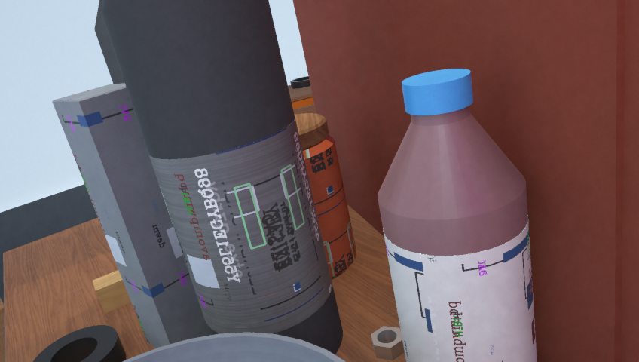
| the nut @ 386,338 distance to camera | 12.8 in |
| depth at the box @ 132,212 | 12.4 in |
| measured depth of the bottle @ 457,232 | 8.3 in |
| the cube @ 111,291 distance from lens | 17.1 in |
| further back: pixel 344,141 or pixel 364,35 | Pixel 344,141 |
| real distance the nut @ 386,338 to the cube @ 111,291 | 9.9 in |
